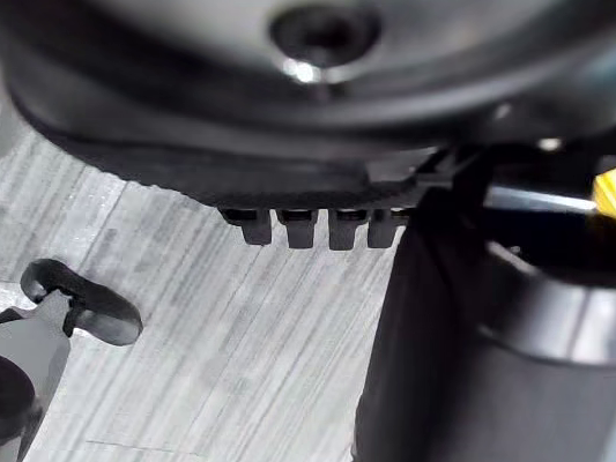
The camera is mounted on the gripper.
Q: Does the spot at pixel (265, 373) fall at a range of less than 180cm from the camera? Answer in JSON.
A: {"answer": true}
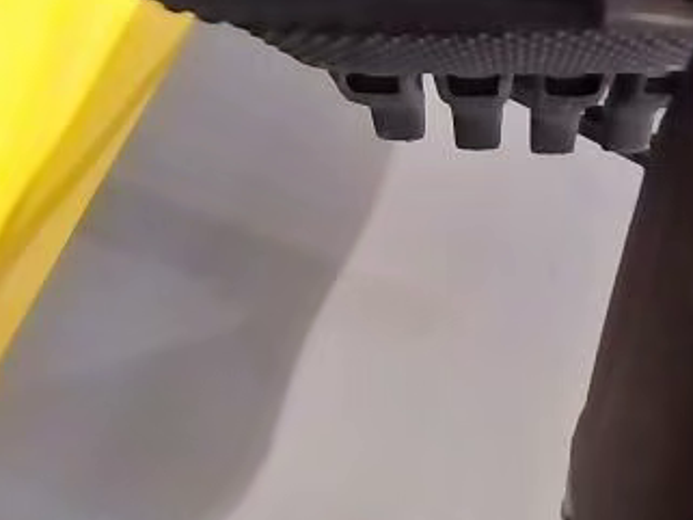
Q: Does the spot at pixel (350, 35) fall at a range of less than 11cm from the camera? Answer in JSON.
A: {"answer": true}
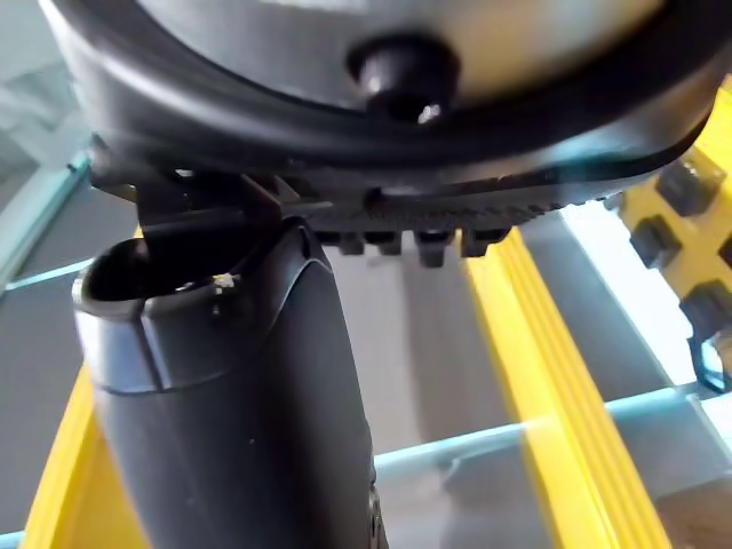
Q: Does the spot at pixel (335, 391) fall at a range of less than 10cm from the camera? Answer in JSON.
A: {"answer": true}
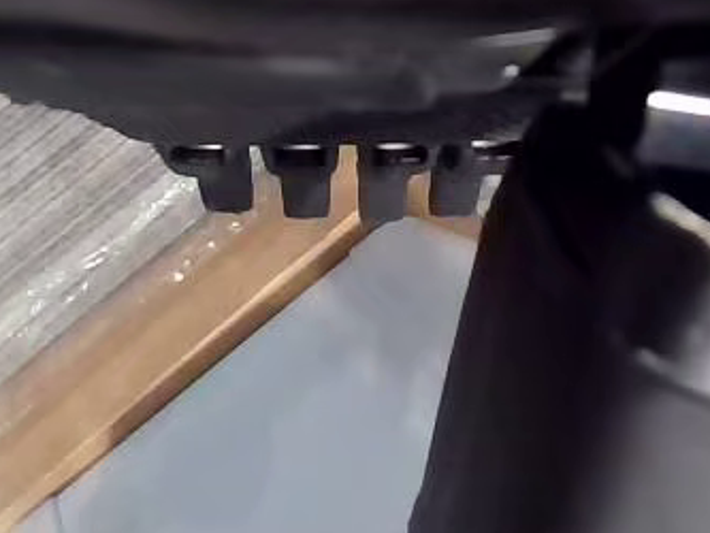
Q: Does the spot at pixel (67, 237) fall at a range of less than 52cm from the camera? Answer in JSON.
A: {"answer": false}
